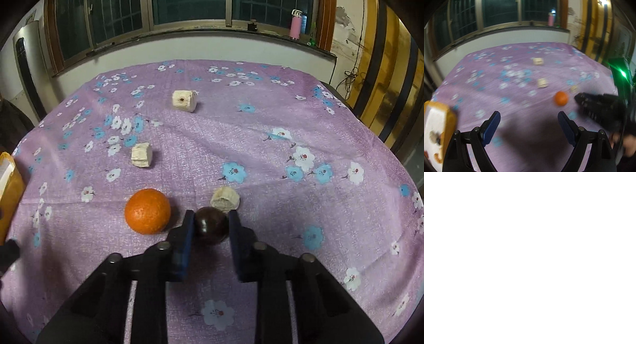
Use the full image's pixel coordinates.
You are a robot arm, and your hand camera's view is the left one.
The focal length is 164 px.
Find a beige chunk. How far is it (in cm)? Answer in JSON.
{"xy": [224, 199], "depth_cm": 11.4}
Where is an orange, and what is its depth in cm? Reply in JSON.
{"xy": [148, 211], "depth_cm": 9.8}
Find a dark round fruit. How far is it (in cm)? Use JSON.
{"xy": [211, 225], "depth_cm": 10.4}
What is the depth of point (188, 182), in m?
0.14
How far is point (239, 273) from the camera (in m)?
0.07
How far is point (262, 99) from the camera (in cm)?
22.7
